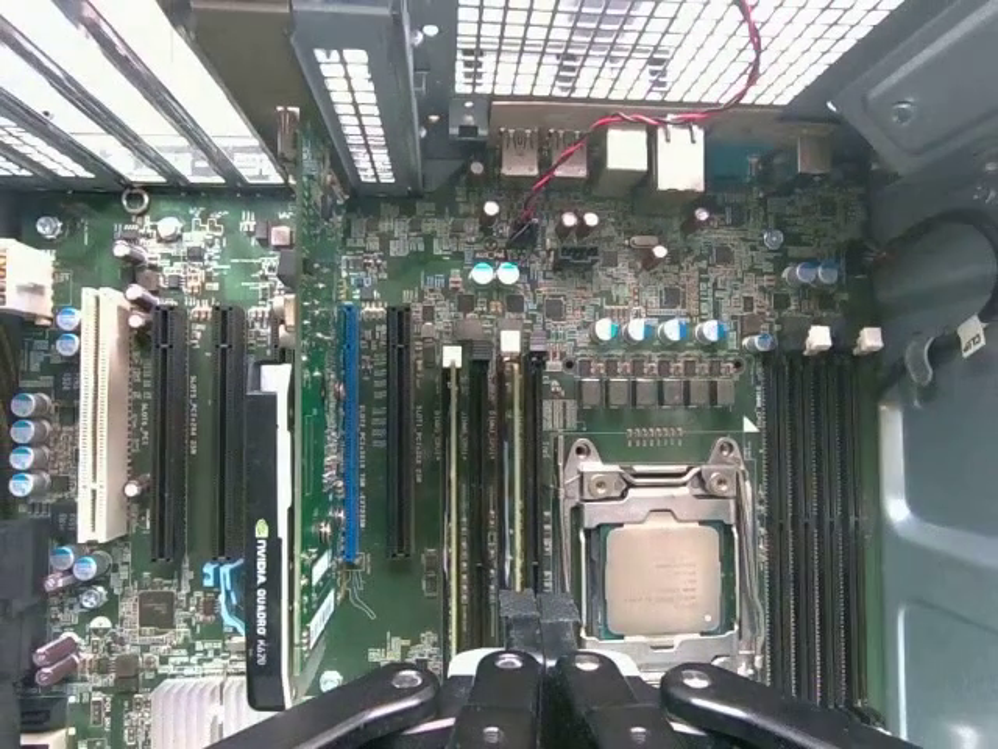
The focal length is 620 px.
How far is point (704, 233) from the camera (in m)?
0.241
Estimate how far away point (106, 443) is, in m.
0.206
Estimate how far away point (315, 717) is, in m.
0.092
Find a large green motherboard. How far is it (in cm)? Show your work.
Location: (465, 398)
Edges: (116, 444), (851, 436)
Size in the image = sqrt((851 - 116)^2 + (444 - 436)^2) = 735 px
Real size: about 27.2 cm
Distance = focal length * real size / size in the image = 620 * 27.2 / 735 = 22.9 cm
